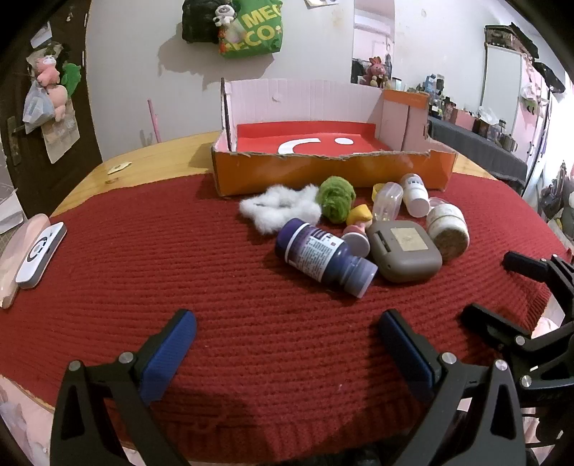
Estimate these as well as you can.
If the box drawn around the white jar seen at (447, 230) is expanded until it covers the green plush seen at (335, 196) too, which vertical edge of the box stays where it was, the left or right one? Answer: Right.
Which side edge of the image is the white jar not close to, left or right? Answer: Left.
